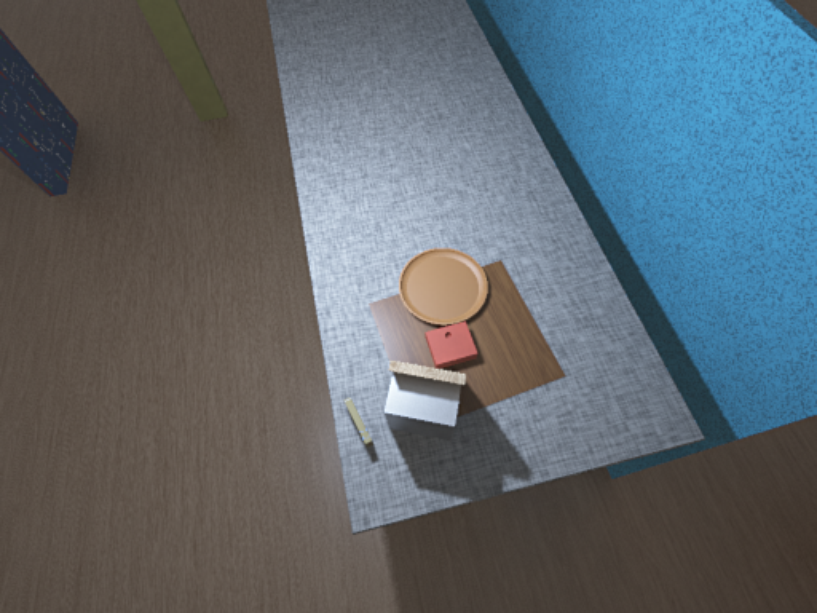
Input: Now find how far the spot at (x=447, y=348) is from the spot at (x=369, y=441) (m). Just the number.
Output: 0.214
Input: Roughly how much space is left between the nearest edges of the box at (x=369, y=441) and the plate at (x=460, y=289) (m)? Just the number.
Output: 0.200
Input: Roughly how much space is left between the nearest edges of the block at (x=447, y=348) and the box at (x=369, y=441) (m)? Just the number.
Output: 0.161
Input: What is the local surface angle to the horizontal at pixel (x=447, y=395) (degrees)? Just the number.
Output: 0
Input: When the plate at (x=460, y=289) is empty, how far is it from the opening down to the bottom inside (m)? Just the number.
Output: 0.010
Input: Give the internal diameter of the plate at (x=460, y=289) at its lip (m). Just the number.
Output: 0.170
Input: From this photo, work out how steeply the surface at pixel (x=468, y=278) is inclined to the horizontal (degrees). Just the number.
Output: 2
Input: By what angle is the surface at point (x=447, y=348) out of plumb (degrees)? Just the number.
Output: 90
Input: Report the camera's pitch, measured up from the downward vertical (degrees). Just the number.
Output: 28
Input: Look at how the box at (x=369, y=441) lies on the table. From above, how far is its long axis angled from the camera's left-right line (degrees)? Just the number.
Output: 61
